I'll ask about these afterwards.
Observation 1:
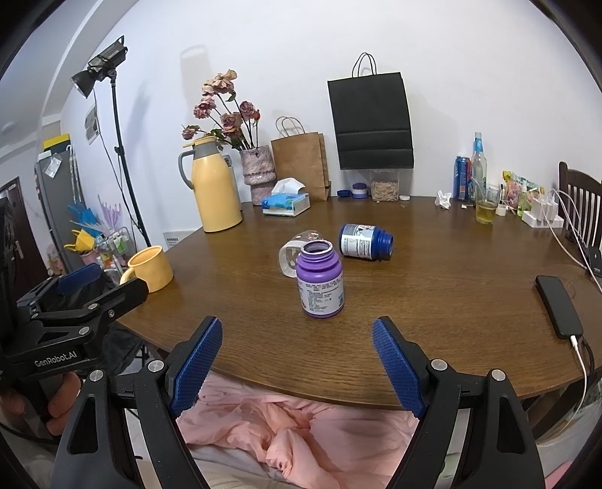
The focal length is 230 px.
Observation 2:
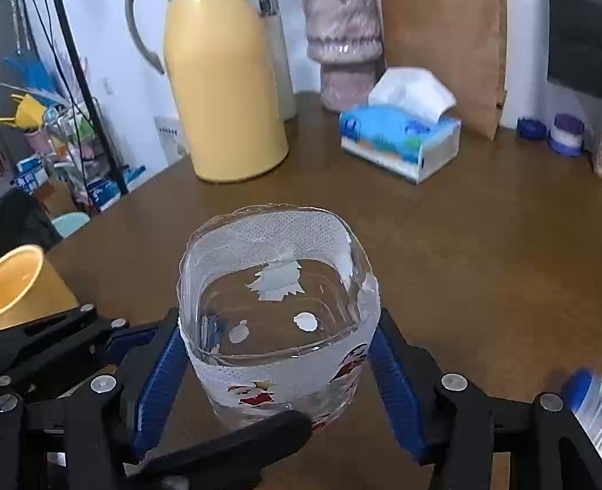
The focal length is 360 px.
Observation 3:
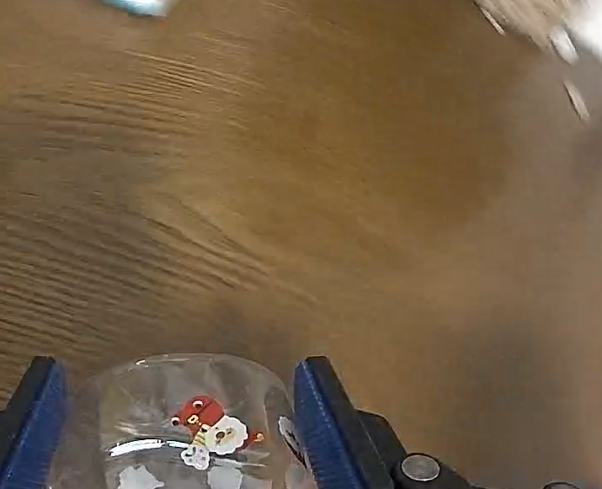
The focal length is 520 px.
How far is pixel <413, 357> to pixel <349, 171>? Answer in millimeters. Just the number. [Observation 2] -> 372
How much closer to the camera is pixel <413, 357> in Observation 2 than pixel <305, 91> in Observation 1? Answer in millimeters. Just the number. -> 635
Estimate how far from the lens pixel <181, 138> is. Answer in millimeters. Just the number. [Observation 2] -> 1168
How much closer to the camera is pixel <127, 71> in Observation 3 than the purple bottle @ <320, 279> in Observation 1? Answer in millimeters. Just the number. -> 89
